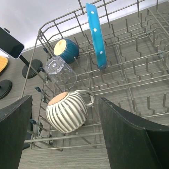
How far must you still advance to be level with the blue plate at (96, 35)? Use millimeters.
216 millimeters
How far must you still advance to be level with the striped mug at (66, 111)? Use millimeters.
66 millimeters
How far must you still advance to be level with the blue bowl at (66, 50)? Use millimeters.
294 millimeters
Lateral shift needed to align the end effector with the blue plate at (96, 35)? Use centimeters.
7.2 centimeters to the right
